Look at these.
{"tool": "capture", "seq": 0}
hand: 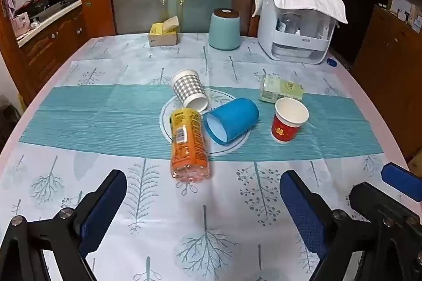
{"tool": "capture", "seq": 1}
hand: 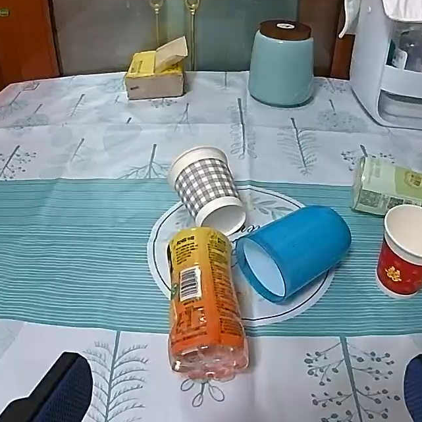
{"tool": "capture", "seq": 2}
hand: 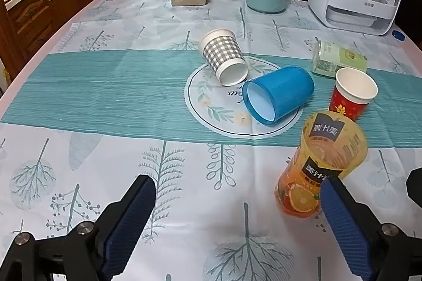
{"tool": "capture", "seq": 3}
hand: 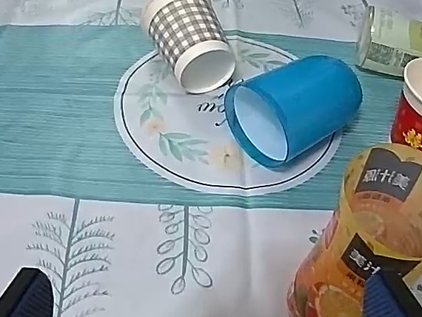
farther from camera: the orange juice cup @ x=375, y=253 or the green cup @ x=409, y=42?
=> The green cup
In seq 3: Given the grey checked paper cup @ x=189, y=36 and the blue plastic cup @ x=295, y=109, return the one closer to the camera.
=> The blue plastic cup
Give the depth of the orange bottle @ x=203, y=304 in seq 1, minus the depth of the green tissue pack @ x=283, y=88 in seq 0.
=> -0.128 m
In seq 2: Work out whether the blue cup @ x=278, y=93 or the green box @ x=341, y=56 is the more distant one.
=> The green box
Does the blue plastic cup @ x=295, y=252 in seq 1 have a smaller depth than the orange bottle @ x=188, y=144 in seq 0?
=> Nope
